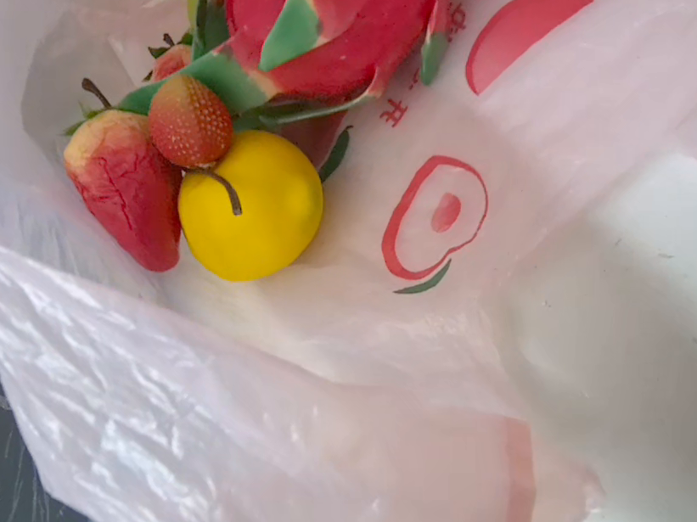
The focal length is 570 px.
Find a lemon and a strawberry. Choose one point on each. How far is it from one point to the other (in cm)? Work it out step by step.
Lemon: pixel (252, 204), depth ≈ 25.9 cm
Strawberry: pixel (190, 120), depth ≈ 24.2 cm
Gap in the image plane ≈ 3.8 cm
Depth gap = 25.9 - 24.2 = 1.7 cm
Distance = √(gap in the image plane² + depth gap²) = √(3.8² + 1.7²) = 4.2 cm
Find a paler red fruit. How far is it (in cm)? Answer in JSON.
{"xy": [127, 183], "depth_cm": 25.8}
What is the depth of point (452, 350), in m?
0.242
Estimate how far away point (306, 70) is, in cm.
24.7
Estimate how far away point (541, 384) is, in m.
0.220
